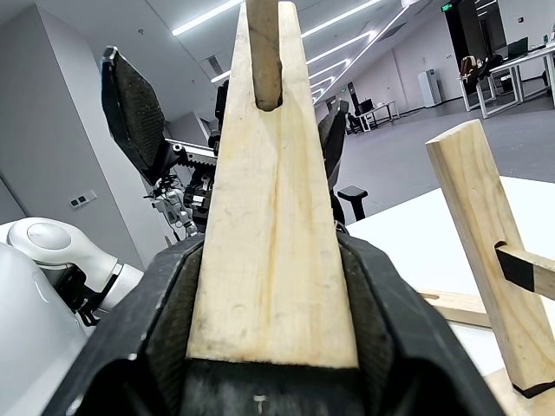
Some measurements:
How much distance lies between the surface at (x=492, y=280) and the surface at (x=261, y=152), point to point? That's roughly 8.3 in.
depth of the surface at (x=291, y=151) Roughly 4.0 in from the viewpoint.
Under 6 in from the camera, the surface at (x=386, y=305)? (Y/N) Y.
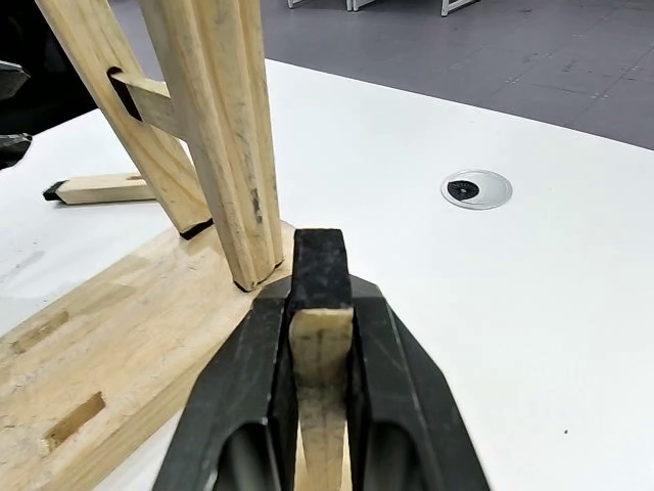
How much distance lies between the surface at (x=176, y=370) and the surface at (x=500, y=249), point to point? That's roughly 9.6 in.
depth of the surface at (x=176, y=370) Roughly 7.4 in from the viewpoint.
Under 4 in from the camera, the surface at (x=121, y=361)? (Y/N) N.
